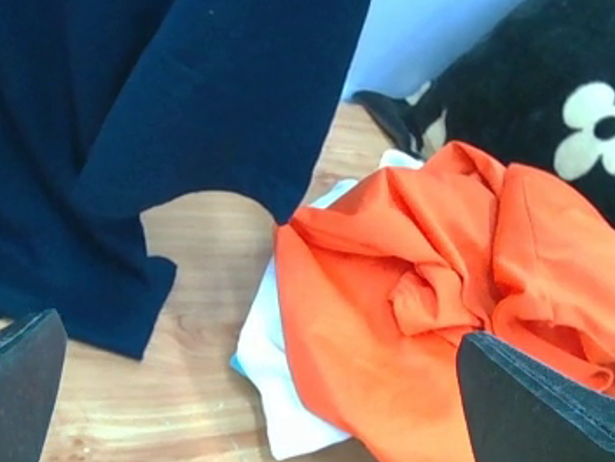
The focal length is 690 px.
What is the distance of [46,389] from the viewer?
135 millimetres

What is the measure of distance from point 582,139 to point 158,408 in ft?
1.552

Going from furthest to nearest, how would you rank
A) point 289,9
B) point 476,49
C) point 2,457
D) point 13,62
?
point 476,49 → point 13,62 → point 289,9 → point 2,457

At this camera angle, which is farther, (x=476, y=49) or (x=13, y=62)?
(x=476, y=49)

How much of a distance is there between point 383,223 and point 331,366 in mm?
102

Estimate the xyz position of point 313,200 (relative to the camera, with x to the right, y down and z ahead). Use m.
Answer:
(0.005, -0.031, 0.711)

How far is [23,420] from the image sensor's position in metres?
0.122

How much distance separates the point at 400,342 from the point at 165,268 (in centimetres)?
17.3

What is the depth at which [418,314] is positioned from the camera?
1.476 ft

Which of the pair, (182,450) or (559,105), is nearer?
(182,450)

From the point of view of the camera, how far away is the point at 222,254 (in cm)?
59.9

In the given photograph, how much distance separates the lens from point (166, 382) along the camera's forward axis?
1.589 feet

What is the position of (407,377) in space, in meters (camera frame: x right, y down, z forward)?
(0.063, 0.092, 0.433)

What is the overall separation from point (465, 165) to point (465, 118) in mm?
265

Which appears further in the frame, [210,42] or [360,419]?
[360,419]

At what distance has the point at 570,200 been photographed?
0.535 meters

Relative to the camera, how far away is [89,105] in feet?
1.229

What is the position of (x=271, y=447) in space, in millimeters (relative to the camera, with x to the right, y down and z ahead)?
(-24, 145, 452)

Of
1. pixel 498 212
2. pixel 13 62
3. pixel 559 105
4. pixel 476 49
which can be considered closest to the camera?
pixel 13 62

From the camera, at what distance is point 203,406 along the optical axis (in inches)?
19.05

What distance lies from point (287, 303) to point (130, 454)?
142 millimetres

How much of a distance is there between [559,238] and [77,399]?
349 millimetres

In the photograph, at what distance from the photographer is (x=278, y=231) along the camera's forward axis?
0.462m
